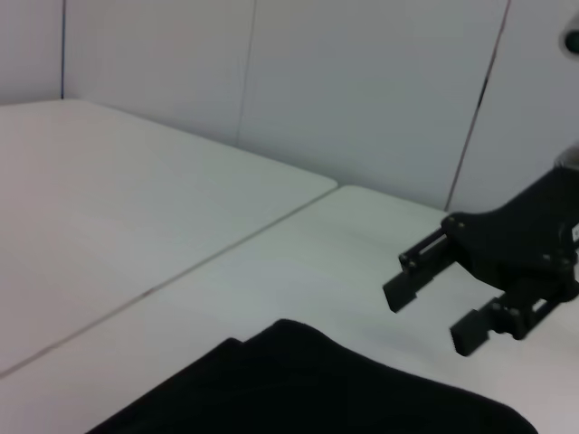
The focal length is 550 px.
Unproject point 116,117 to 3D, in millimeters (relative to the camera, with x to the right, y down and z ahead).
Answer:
(-297, -183, 986)

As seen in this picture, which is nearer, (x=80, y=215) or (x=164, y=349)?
(x=164, y=349)

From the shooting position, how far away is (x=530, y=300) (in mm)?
345

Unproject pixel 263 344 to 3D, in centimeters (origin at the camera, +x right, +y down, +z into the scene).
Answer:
(-1.5, 9.4, 41.6)

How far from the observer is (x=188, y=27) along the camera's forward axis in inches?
36.38

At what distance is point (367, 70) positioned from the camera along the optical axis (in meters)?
0.817

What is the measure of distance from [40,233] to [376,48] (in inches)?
20.58

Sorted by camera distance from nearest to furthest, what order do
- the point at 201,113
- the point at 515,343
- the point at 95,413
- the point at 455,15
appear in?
the point at 95,413, the point at 515,343, the point at 455,15, the point at 201,113

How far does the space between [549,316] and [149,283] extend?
1.300ft

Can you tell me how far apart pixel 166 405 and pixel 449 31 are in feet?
2.056

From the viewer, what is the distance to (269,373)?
0.387 meters

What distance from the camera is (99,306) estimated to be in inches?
17.95

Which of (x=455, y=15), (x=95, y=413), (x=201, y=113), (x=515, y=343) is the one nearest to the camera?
(x=95, y=413)

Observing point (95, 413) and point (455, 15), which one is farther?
point (455, 15)

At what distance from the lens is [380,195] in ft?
2.725

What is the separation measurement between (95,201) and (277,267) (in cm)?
23.6

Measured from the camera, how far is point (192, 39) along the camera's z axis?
3.044 feet

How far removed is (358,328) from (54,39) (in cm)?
83.4

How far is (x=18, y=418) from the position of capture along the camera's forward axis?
33.8 cm

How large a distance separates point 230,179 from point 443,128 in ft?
1.029

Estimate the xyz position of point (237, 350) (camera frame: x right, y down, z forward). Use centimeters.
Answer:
(-3.4, 9.6, 40.7)

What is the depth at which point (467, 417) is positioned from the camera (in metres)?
0.369

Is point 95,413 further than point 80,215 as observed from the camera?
No
